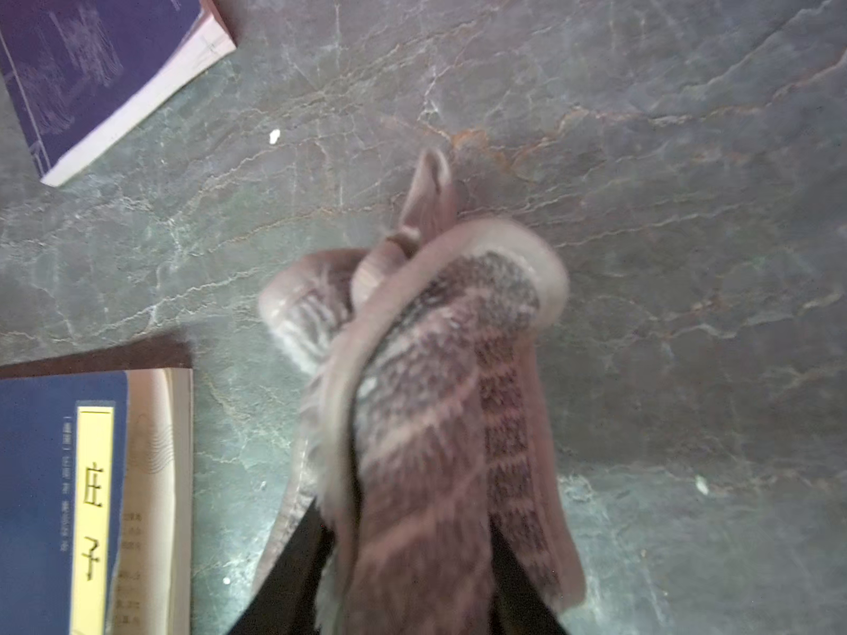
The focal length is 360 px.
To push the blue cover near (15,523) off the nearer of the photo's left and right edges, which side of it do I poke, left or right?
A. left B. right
B
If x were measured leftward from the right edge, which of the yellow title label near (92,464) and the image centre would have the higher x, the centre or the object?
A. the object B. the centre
A
